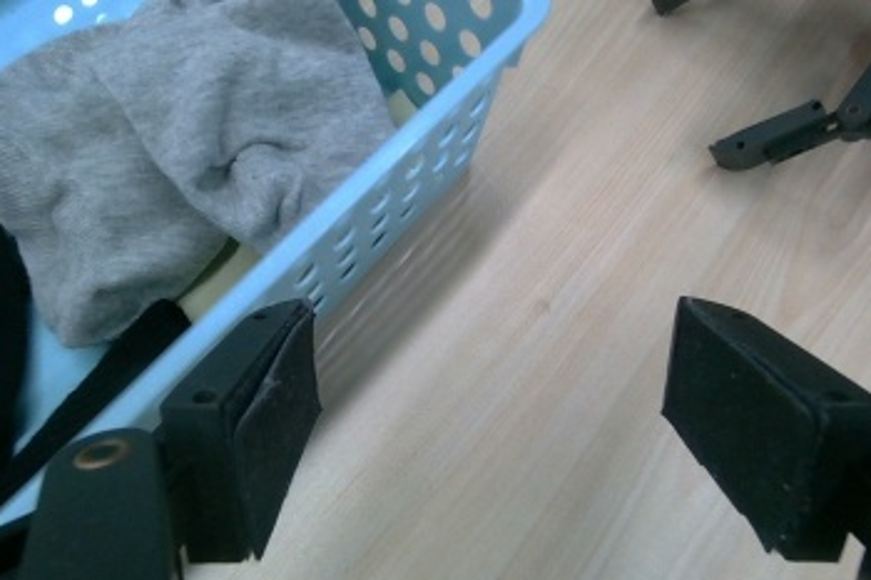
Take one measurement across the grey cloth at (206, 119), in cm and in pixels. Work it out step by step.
Real size ≈ 12.6 cm
Opposite edges: (9, 231), (355, 35)
Size in pixels = √((355 - 9)² + (231 - 35)²) = 398 px
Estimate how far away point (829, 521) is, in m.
0.068
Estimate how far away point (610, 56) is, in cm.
24.4
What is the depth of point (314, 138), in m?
0.176
